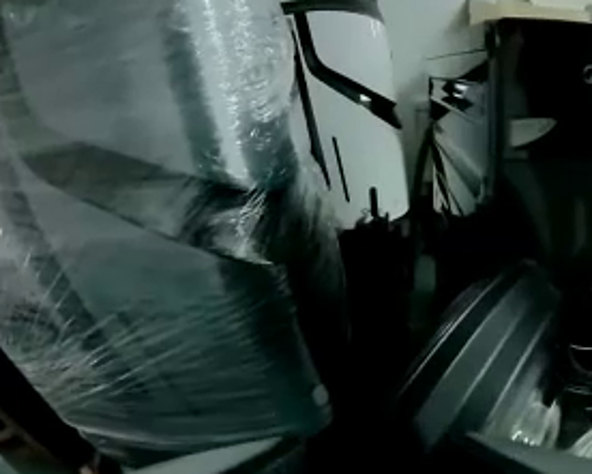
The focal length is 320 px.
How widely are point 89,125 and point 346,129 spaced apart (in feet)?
2.966

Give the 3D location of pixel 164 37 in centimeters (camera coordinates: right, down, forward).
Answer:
(-15.6, -22.5, 34.8)

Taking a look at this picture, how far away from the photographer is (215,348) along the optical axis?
0.457m

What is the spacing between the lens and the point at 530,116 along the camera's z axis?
0.251m

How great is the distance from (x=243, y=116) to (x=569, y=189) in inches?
15.78

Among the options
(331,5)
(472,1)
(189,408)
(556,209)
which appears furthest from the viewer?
(472,1)

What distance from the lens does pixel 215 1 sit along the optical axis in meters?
0.371

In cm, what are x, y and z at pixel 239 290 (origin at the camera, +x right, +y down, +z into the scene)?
(-7.8, 7.1, 44.1)

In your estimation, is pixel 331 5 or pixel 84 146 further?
pixel 331 5

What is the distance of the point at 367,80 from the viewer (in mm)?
1076

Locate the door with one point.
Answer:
(479,361)

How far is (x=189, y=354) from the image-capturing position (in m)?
0.459

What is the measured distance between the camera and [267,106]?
0.461m

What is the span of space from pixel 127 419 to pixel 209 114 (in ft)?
1.765

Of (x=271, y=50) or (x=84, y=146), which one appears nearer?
(x=84, y=146)

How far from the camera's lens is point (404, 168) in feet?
3.982

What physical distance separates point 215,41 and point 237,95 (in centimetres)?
7.1

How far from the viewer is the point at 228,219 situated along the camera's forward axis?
435 millimetres
